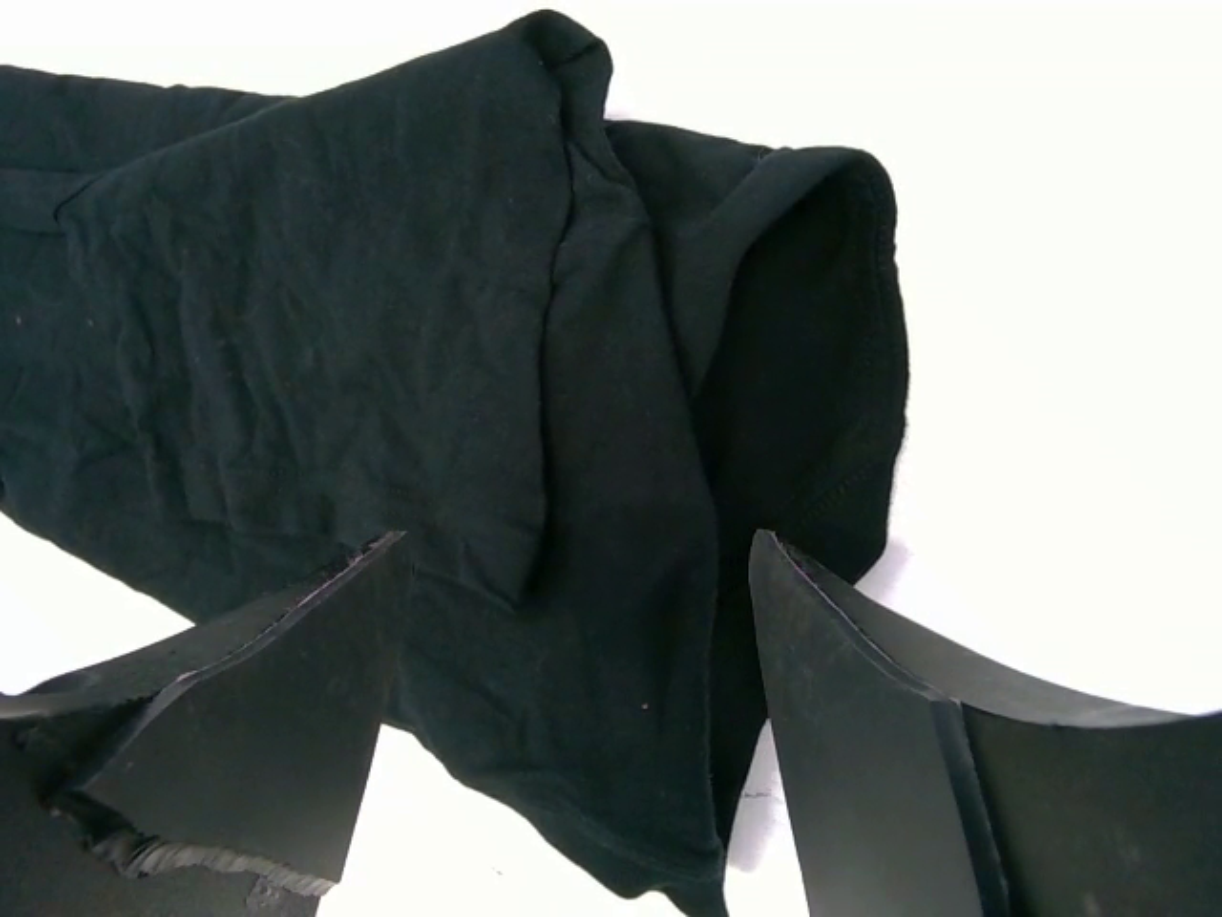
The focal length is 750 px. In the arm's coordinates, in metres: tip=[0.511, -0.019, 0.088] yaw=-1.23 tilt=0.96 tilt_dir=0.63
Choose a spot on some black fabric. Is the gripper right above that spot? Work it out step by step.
Black fabric: at (489, 323)
Spot straight below the gripper: (636, 540)
Error right in the picture ≈ -0.041 m
Error up in the picture ≈ 0.054 m
Picture right, in the arm's axes = (cos(yaw), sin(yaw)) = (cos(-1.23), sin(-1.23)) = (0.334, -0.942)
Picture up, in the arm's axes = (-sin(yaw), cos(yaw)) = (0.942, 0.334)
Move = error right × picture right + error up × picture up = -0.041 × (0.334, -0.942) + 0.054 × (0.942, 0.334) = (0.037, 0.057) m
Goal = tip + move = (0.511, -0.019) + (0.037, 0.057) = (0.548, 0.038) m
Length of the move = √(0.037² + 0.057²) = 0.068 m
Lined up (within 0.02 m)? 0.068 ≥ 0.02, so no
